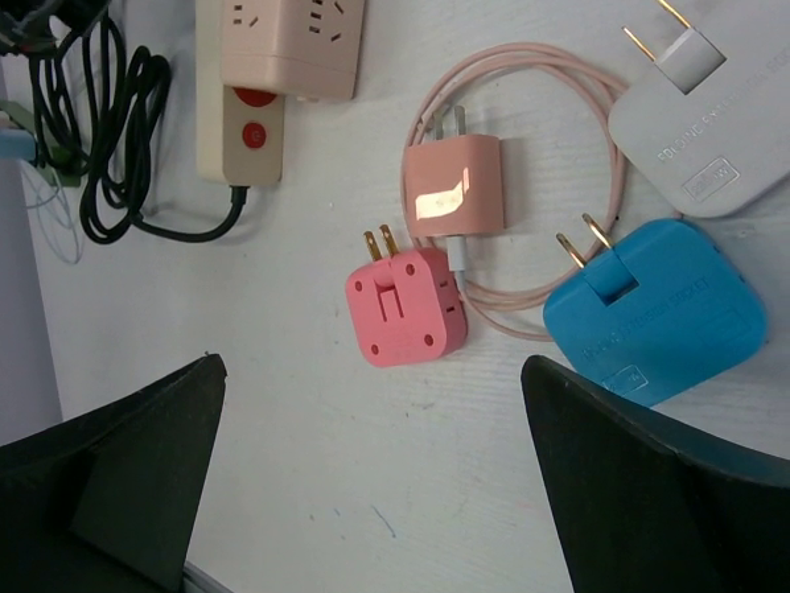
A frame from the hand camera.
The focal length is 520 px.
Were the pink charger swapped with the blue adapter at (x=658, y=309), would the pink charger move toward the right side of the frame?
yes
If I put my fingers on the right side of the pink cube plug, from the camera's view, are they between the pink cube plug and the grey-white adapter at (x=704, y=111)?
yes
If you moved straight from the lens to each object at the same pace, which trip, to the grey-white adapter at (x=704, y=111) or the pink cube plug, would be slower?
the pink cube plug
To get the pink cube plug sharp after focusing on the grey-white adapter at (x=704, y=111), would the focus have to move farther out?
yes
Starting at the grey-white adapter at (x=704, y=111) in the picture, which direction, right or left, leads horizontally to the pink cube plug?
left
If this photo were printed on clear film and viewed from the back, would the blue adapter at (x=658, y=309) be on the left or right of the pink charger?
left
